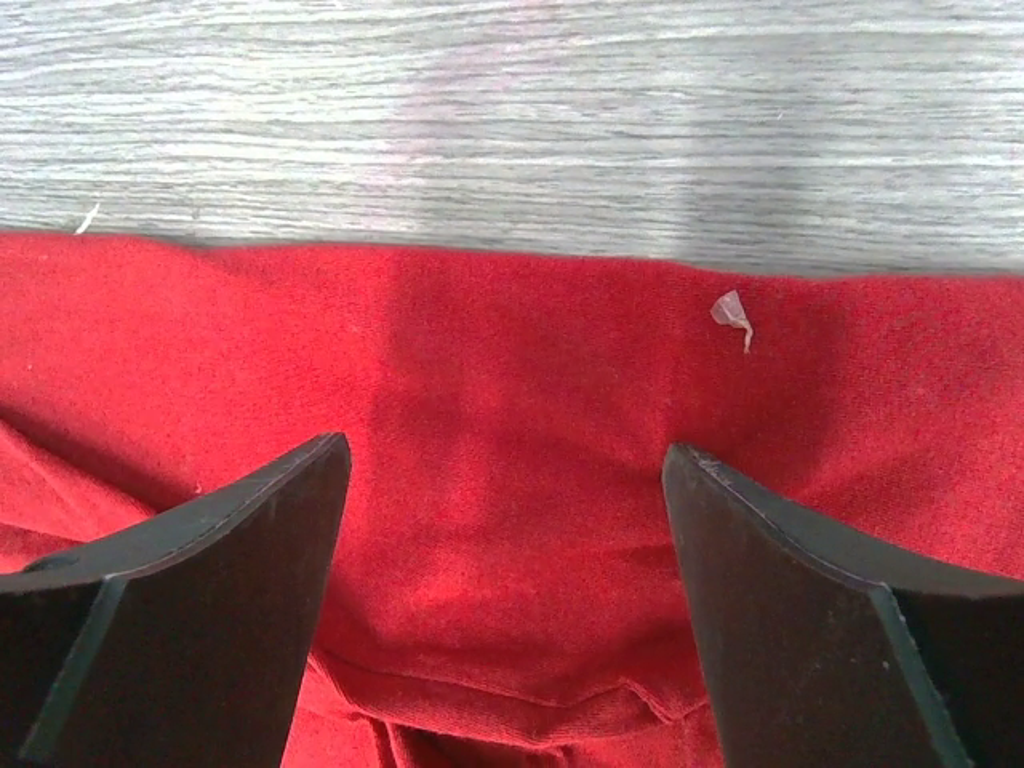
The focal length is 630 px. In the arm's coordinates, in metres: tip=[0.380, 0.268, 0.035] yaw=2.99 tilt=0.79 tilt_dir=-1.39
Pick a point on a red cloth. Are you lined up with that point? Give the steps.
Red cloth: pixel (509, 396)
Where the gripper would land if lowered vertically: (519, 446)
Gap right in the picture ≈ -0.003 m
Gap up in the picture ≈ 0.013 m
Picture right, in the arm's axes = (cos(yaw), sin(yaw)) = (cos(2.99), sin(2.99)) = (-0.989, 0.151)
Picture up, in the arm's axes = (-sin(yaw), cos(yaw)) = (-0.151, -0.989)
Move = gap right * picture right + gap up * picture up = -0.003 * (-0.989, 0.151) + 0.013 * (-0.151, -0.989) = (0.001, -0.013) m
New position = tip + move = (0.380, 0.268) + (0.001, -0.013) = (0.381, 0.255) m
Length of the move = sqrt(0.001^2 + (-0.013)^2) = 0.013 m
Lined up (within 0.02 m)? 0.013 < 0.02, so yes
